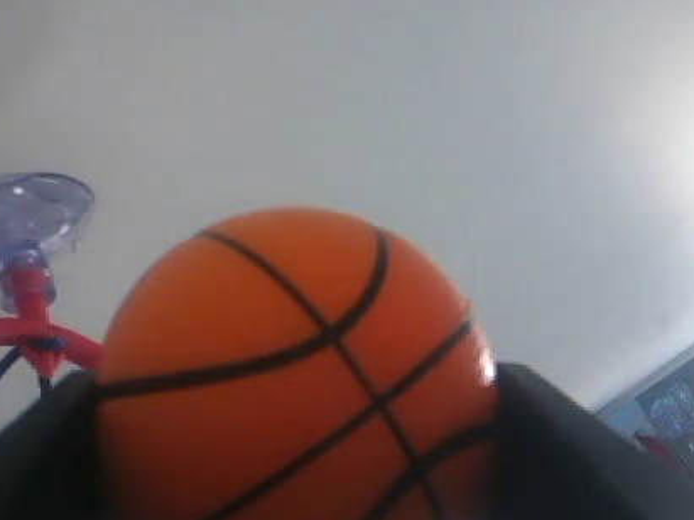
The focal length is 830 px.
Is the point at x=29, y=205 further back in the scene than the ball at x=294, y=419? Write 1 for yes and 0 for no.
1
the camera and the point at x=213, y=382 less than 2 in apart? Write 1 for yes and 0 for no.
0
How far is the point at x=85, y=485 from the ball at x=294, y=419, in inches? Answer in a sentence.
The distance from the point at x=85, y=485 to the ball at x=294, y=419 is 1.0 in.
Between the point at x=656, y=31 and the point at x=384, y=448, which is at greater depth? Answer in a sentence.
From the camera's viewpoint, the farther of the point at x=656, y=31 and the point at x=384, y=448 is the point at x=656, y=31.
